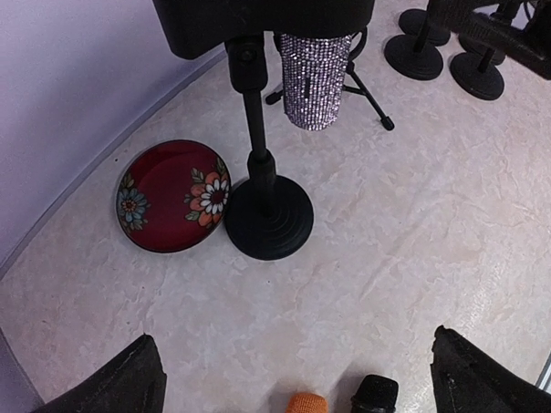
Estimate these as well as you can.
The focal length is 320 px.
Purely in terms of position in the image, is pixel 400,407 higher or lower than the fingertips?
Lower.
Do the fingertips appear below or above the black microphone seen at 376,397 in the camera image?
Above.
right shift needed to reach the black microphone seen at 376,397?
yep
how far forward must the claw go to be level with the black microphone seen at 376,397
Roughly 3.8 inches.
